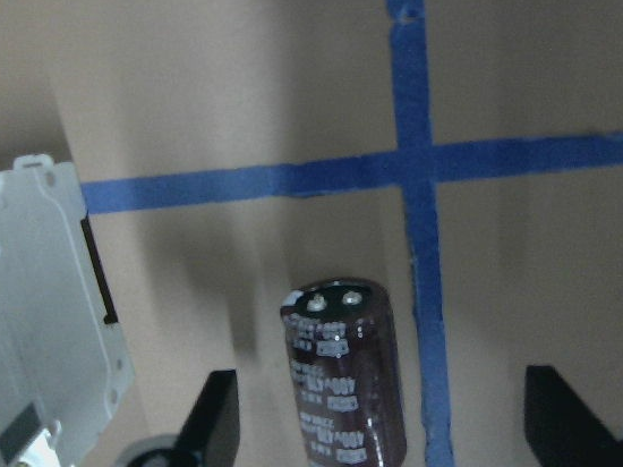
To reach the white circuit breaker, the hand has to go left.
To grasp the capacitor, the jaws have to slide left.
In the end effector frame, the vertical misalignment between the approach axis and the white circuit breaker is 0.033m up.
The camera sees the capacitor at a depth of 0.137m.
